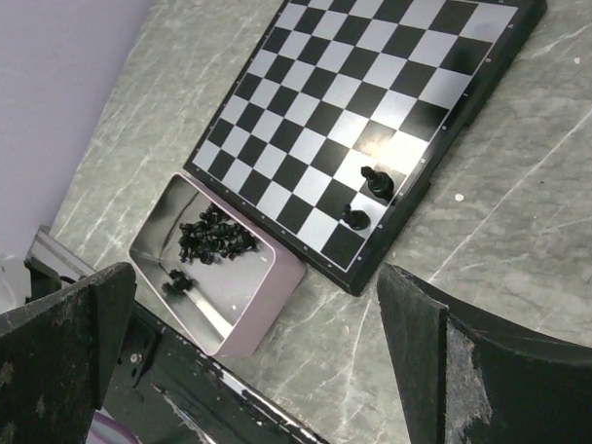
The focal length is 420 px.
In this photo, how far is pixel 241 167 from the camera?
0.463m

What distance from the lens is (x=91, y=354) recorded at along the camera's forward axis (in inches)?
4.40

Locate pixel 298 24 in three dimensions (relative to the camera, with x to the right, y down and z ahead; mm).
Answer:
(2, -224, 481)

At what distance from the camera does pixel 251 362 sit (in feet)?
1.324

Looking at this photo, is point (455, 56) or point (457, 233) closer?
point (457, 233)

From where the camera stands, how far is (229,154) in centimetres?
48.0

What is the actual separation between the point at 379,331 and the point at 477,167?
15.2cm

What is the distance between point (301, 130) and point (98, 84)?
0.478 meters

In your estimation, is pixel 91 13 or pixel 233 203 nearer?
pixel 233 203

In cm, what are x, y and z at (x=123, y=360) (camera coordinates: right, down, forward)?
(-20.6, 16.5, 48.8)

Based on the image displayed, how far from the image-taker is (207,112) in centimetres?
55.2

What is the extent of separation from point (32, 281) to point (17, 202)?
328 mm

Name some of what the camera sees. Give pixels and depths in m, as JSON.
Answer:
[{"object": "desk", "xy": [552, 285], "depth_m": 0.293}]

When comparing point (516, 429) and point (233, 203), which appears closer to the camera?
point (516, 429)

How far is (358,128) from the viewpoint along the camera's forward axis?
1.296 feet

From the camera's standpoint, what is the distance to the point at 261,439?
372mm

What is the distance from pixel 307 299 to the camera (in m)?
0.391

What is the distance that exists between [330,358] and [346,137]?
20.0 centimetres
